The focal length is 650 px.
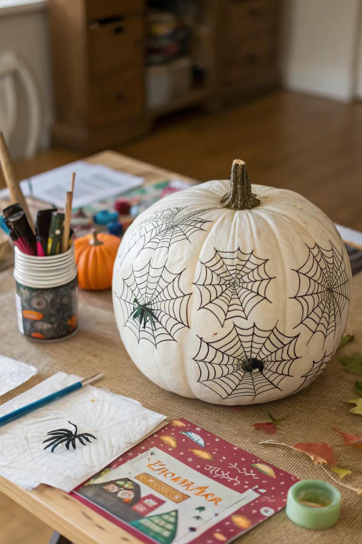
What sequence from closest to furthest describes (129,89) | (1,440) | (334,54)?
1. (1,440)
2. (129,89)
3. (334,54)

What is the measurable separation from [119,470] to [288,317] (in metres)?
0.28

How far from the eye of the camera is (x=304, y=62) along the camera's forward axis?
4.57m

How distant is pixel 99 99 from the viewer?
11.0 feet

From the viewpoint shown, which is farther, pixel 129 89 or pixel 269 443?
pixel 129 89

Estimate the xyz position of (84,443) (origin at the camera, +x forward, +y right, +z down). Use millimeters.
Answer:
(807, -119, 212)

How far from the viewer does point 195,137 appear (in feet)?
12.3

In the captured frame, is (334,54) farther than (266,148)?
Yes

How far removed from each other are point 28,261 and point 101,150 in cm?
262

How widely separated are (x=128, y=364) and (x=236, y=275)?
0.28m

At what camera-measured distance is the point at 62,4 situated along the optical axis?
10.3 ft

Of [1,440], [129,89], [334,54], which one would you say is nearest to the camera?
[1,440]

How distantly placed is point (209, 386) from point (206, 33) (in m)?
3.39

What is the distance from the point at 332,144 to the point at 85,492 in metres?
3.21

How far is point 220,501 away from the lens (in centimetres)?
72

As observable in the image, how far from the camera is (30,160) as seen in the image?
339 cm

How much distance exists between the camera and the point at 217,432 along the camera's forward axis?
0.84m

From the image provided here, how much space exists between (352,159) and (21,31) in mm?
1828

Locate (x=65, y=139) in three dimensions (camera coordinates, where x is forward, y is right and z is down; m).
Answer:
(3.48, -0.62, -0.71)

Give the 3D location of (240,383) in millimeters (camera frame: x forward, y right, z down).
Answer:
(844, 77, 145)

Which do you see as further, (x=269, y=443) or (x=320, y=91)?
(x=320, y=91)

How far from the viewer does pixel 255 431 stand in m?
0.85

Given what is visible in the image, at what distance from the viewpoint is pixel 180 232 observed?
845 mm
